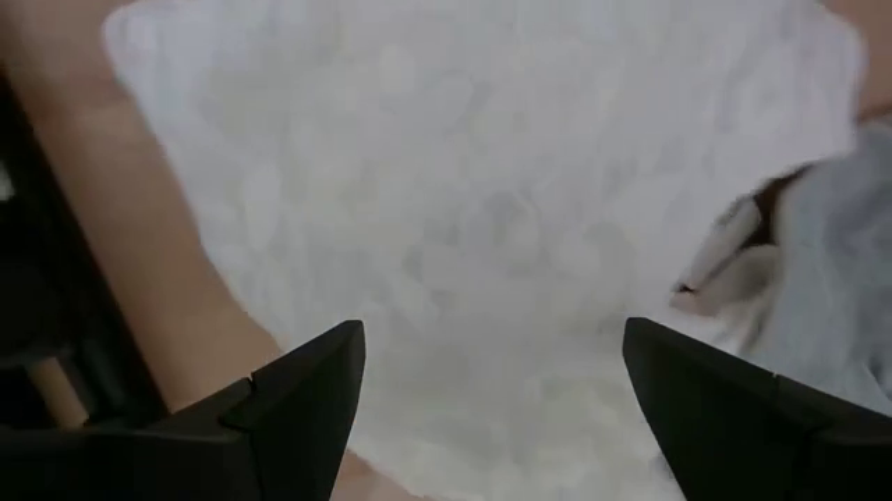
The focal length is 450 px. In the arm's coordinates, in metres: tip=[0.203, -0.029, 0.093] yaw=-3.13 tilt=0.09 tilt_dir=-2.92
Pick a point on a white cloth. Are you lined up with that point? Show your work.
White cloth: at (463, 164)
Spot straight below the gripper: (451, 222)
Offset right in the picture ~ 0.005 m
Offset up in the picture ~ 0.026 m
Picture right, in the arm's axes = (cos(yaw), sin(yaw)) = (cos(-3.13), sin(-3.13)) = (-1.000, -0.012)
Picture up, in the arm's axes = (-sin(yaw), cos(yaw)) = (0.012, -1.000)
Move = offset right * picture right + offset up * picture up = 0.005 * (-1.000, -0.012) + 0.026 * (0.012, -1.000) = (-0.005, -0.026) m
Goal = tip + move = (0.203, -0.029) + (-0.005, -0.026) = (0.198, -0.055) m
Length of the move = sqrt((-0.005)**2 + (-0.026)**2) = 0.026 m
Lined up (within 0.02 m)? 0.026 >= 0.02, so no
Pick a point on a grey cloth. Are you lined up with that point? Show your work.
Grey cloth: at (823, 345)
Spot straight below the gripper: (451, 222)
Offset right in the picture ~ 0.197 m
Offset up in the picture ~ -0.070 m
Picture right, in the arm's axes = (cos(yaw), sin(yaw)) = (cos(-3.13), sin(-3.13)) = (-1.000, -0.012)
Picture up, in the arm's axes = (-sin(yaw), cos(yaw)) = (0.012, -1.000)
Move = offset right * picture right + offset up * picture up = 0.197 * (-1.000, -0.012) + (-0.070) * (0.012, -1.000) = (-0.198, 0.068) m
Goal = tip + move = (0.203, -0.029) + (-0.198, 0.068) = (0.005, 0.039) m
Length of the move = sqrt((-0.198)**2 + 0.068**2) = 0.209 m
Lined up (within 0.02 m)? 0.209 >= 0.02, so no
